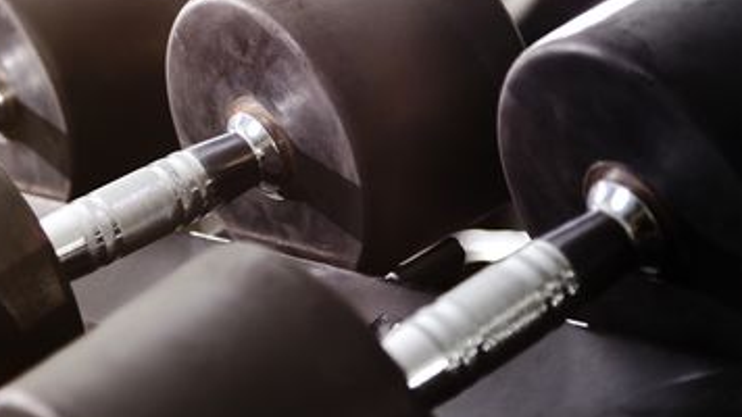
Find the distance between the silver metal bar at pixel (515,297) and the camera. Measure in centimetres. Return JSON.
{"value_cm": 96}
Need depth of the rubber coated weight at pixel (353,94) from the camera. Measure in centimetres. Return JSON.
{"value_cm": 105}
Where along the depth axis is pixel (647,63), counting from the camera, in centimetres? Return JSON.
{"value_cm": 95}
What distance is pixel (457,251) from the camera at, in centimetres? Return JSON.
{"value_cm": 115}
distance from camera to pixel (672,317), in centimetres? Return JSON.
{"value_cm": 104}
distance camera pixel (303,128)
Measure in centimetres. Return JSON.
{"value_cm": 108}
